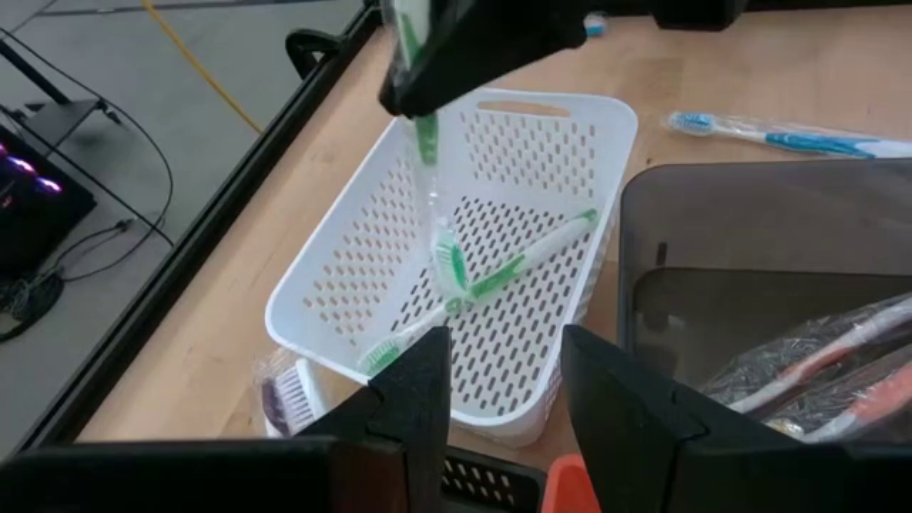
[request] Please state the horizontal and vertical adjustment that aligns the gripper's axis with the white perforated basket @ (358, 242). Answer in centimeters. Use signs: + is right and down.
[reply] [-7.3, 3.1]
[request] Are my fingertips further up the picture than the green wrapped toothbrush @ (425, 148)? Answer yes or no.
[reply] no
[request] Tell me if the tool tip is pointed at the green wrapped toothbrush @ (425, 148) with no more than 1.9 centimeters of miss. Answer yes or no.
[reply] no
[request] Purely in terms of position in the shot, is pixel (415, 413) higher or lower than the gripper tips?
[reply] lower
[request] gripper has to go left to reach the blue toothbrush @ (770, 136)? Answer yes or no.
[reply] no
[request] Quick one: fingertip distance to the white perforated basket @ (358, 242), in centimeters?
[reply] 19.0
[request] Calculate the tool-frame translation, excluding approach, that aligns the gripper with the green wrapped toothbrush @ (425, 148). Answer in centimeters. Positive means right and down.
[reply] [-2.5, -3.3]
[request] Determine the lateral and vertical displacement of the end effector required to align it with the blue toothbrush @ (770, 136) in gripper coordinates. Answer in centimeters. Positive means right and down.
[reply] [20.1, -2.9]
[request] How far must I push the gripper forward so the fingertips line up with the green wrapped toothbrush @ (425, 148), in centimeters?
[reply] 10.3
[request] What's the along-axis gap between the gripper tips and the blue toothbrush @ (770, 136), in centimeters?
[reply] 22.7
